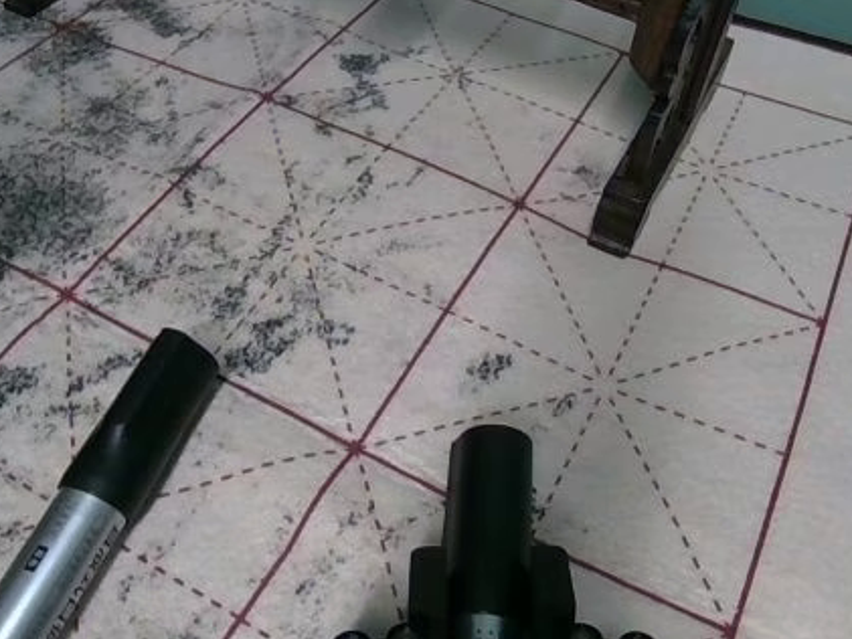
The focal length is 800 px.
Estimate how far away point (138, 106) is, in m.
0.280
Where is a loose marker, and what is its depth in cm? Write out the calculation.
Pixel: (71, 553)
Endpoints: (13, 565), (79, 607)
Apparent size = √((79 − 13)² + (607 − 565)²) = 78 px
Physical size ≈ 1.7 cm
Depth = focal length × physical size / apparent size = 800 × 1.7 / 78 = 17.4 cm
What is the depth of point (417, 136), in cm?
27.5
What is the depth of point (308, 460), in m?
0.203
